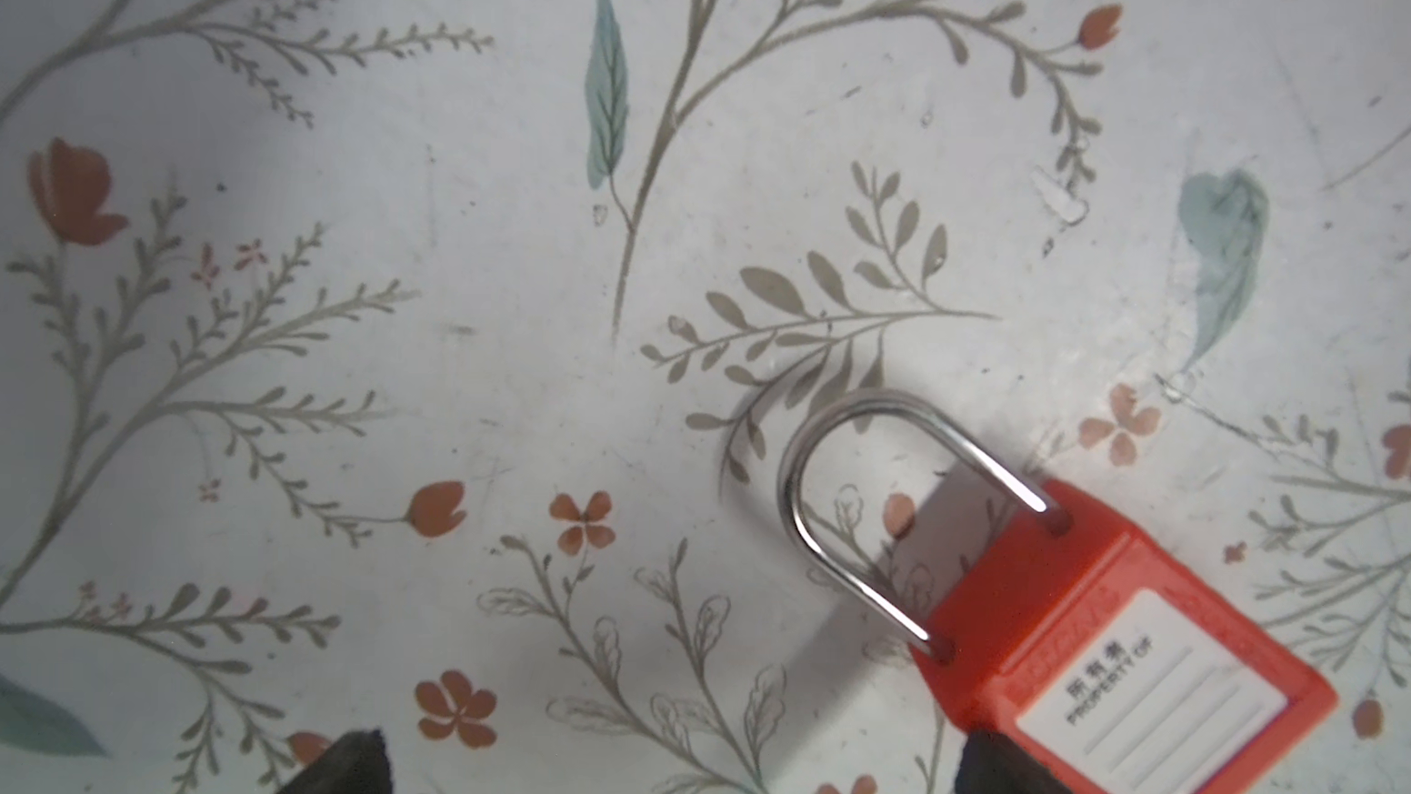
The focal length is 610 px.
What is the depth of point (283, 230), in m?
0.100
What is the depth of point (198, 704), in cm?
12.2
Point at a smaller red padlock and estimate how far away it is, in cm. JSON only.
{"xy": [1084, 652], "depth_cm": 9.2}
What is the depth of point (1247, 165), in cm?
9.3
